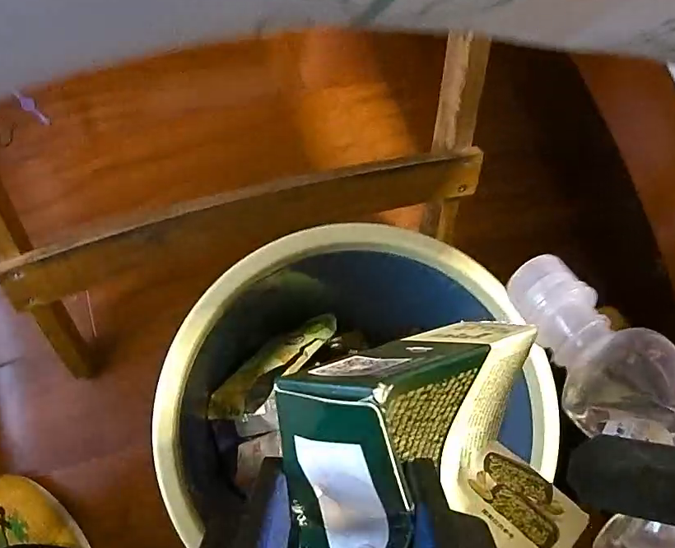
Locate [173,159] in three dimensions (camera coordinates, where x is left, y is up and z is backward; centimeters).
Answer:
(18.7, 13.6, -55.5)

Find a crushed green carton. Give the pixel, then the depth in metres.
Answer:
[383, 491], 0.099 metres

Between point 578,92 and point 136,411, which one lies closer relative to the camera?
point 136,411

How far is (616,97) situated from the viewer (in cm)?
47.4

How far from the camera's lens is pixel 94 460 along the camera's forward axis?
44.6 cm

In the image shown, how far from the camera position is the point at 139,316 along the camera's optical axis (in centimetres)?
49.8

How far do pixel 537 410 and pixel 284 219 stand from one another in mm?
242

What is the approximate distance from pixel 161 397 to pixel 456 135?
323 millimetres

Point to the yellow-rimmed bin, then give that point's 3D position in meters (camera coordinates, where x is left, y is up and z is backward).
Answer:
(169, 401), at (0.088, -0.064, -0.248)

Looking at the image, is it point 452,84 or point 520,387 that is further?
point 452,84

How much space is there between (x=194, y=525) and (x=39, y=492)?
11.42 inches

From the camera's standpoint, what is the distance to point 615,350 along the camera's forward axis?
6.04 inches

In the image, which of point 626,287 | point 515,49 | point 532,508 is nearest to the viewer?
point 532,508

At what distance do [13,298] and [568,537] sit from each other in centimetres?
39.7

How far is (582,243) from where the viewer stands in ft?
2.08

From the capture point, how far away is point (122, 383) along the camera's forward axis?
0.47 m

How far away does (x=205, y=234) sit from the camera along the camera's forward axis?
0.39 metres

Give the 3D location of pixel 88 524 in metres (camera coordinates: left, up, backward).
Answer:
(0.256, -0.246, -0.424)

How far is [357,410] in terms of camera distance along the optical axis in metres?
0.10
